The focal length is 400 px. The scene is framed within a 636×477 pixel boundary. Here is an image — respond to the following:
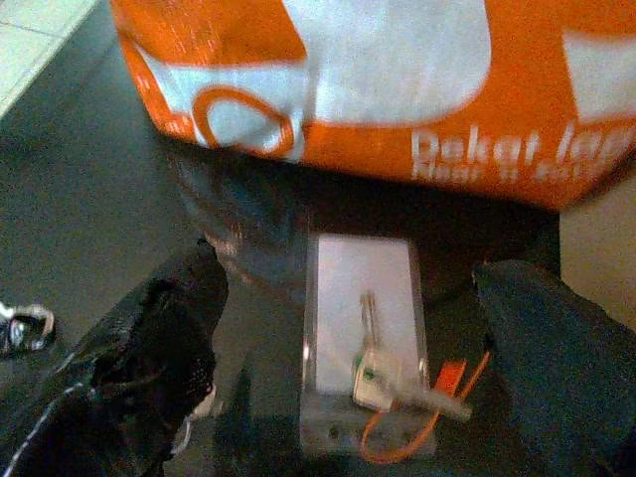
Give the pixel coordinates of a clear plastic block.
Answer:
[339,288]

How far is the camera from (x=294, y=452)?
0.573ft

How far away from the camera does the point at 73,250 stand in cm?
21.5

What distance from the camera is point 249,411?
182 mm

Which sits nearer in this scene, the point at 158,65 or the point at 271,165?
the point at 158,65

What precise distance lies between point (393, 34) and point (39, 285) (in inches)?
8.04

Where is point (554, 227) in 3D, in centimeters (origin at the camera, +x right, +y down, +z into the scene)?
(14.0, -0.5, 23.7)

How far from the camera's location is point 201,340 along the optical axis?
8.1 cm

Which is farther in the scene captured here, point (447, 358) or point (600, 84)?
point (447, 358)

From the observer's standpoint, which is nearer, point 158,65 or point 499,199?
point 158,65

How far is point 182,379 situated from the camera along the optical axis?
73mm

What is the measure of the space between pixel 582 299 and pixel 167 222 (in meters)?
0.203

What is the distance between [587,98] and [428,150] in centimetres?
6.1

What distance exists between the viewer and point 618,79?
13.7 centimetres

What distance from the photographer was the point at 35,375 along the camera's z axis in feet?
0.595

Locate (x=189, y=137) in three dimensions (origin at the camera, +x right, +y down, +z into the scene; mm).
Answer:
(-71, -54, 223)

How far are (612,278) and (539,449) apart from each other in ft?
0.499

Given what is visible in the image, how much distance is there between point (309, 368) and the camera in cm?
19.1
